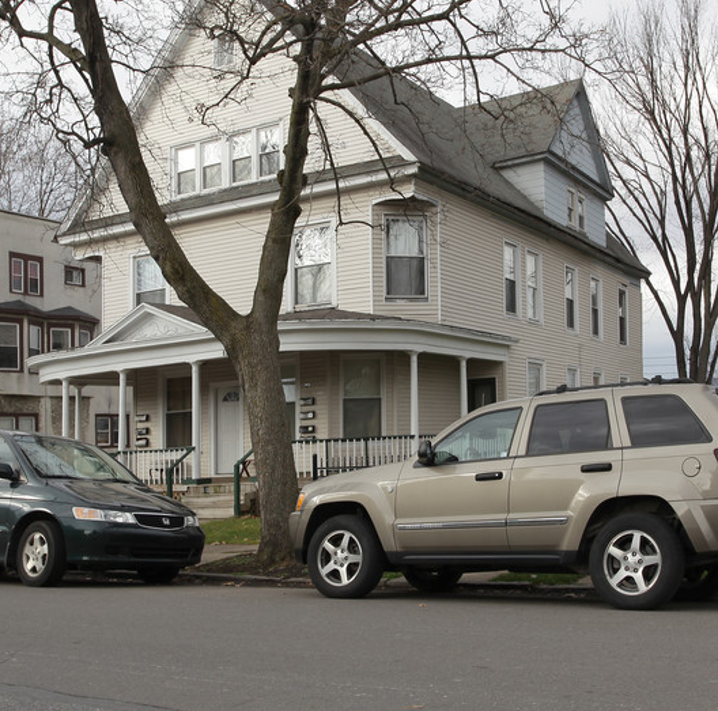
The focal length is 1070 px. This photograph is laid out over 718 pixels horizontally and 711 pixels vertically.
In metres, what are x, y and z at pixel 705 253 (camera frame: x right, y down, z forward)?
(7.61, -2.24, 23.62)

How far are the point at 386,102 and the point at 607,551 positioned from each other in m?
17.2

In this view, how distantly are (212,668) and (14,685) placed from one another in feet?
3.88

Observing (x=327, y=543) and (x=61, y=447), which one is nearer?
(x=327, y=543)

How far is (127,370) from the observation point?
942 inches

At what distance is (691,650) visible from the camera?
6.95 metres

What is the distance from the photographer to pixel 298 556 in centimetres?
1070

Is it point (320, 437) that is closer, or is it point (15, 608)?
point (15, 608)

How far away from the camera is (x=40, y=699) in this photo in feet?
19.3

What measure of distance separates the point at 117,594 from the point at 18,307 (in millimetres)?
30962

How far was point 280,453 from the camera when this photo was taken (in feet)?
43.5

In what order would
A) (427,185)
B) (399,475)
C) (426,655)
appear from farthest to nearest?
(427,185) > (399,475) > (426,655)

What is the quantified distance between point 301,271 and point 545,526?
14837 millimetres

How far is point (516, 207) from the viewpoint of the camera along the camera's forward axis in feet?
80.2

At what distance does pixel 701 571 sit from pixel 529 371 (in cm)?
1646

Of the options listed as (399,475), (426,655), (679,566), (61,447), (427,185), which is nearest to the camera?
(426,655)

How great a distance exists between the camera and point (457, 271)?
23277 millimetres

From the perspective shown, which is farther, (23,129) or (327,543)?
(23,129)

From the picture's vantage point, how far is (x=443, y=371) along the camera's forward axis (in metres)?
23.9

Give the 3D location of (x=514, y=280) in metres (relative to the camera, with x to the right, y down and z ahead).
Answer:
(3.74, -1.80, 25.76)

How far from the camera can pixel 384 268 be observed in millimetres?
22339

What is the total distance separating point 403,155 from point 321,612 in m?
13.6

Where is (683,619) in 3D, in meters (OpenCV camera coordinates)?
(2.51, 2.04, 8.37)
